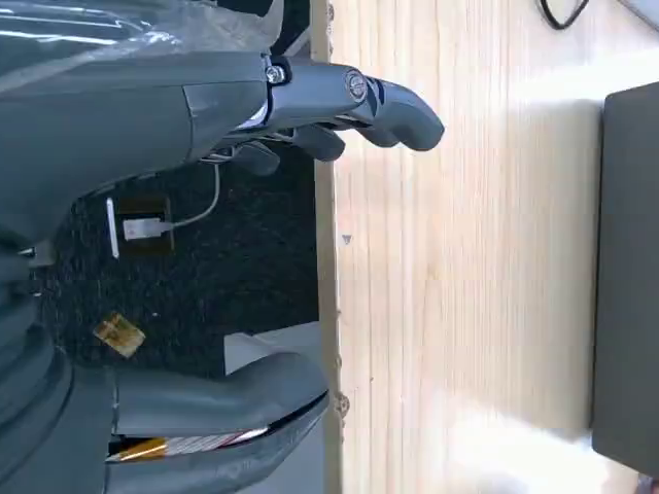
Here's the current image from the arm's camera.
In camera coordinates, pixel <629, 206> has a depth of 39.7 centimetres.
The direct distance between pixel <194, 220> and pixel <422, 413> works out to 74.2 centimetres.
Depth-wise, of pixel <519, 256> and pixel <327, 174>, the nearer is pixel <327, 174>.
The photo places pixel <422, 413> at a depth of 27.7 centimetres.
